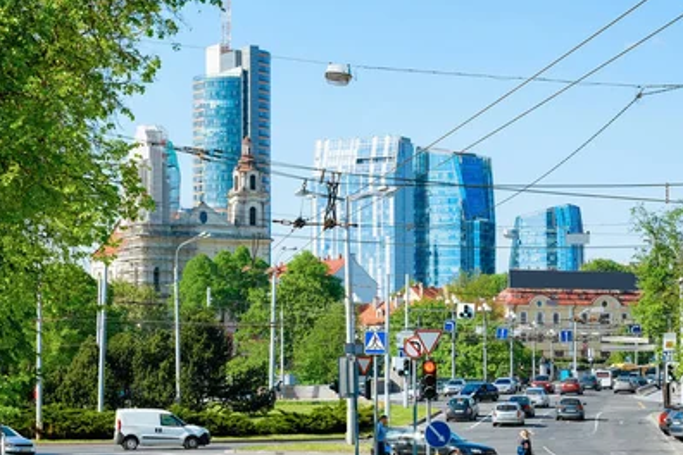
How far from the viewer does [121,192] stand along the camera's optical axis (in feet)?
56.2

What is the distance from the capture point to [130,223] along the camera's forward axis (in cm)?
1951

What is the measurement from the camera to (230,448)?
5593 centimetres

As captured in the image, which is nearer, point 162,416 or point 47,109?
point 47,109

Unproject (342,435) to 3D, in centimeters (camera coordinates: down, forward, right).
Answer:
(997, 6522, 5)

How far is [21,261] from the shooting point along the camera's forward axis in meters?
15.8

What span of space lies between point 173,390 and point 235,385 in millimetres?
3296

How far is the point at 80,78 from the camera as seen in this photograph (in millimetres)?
15888

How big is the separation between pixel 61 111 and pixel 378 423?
22.9 m

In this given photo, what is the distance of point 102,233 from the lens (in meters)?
16.6

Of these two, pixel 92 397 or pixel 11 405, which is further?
pixel 92 397

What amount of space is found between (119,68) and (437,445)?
51.9 feet

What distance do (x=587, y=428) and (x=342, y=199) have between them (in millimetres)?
36861

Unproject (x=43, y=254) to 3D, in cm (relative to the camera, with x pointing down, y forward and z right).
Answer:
(33, 1660, -365)

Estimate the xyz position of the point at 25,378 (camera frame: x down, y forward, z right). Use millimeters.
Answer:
(1926, 17199, -4042)

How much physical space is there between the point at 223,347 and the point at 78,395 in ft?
27.0

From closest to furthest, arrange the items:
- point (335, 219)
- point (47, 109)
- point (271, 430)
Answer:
point (47, 109)
point (335, 219)
point (271, 430)

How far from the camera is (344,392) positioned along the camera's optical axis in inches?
1505

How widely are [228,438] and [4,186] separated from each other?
170 feet

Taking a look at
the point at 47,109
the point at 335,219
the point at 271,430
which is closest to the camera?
the point at 47,109

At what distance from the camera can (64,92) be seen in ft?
48.4

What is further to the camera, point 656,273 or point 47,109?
point 656,273

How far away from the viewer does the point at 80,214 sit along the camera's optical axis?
16.5 m
